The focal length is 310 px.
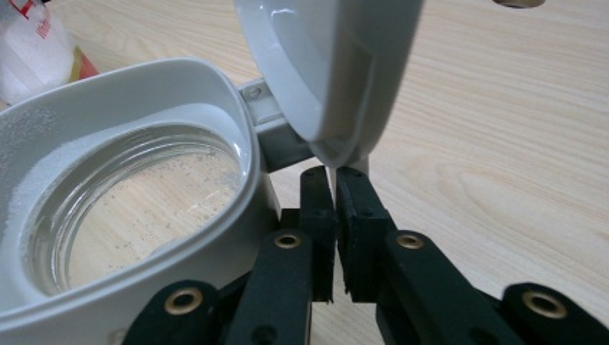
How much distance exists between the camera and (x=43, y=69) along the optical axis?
159 millimetres

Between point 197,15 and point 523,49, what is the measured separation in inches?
13.41

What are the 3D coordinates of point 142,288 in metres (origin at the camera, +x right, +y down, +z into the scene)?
(-0.039, 0.028, 0.074)

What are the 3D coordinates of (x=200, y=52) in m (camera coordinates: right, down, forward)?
(-0.104, -0.120, 0.311)

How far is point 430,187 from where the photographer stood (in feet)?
0.604

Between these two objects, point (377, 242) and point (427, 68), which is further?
point (427, 68)

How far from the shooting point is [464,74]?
0.818ft

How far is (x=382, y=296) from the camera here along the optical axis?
0.074m

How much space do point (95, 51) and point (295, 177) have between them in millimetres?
293

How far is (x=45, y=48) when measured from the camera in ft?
0.527

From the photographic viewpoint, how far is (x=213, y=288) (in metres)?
0.061

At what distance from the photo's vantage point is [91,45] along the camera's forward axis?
13.69 inches

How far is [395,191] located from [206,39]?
0.855 ft

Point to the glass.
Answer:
(144, 209)

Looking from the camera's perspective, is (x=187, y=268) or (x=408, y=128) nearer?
(x=187, y=268)

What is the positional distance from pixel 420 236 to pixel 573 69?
26.4 cm

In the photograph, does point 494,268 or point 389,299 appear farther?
point 494,268

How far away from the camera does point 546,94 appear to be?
0.225 meters
